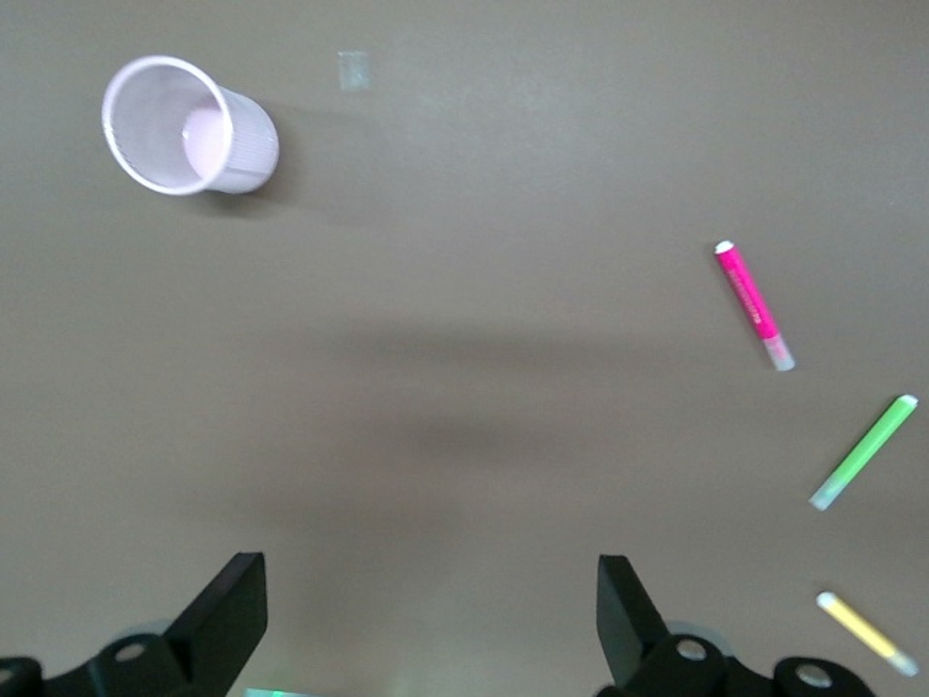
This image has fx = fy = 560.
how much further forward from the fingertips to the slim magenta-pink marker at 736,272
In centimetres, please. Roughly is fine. 34 centimetres
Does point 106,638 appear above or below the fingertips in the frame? below
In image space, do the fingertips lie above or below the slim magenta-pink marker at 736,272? below
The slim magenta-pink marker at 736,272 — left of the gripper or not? nope
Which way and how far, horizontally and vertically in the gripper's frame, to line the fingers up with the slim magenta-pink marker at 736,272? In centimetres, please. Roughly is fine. 24 centimetres to the right, then 11 centimetres up
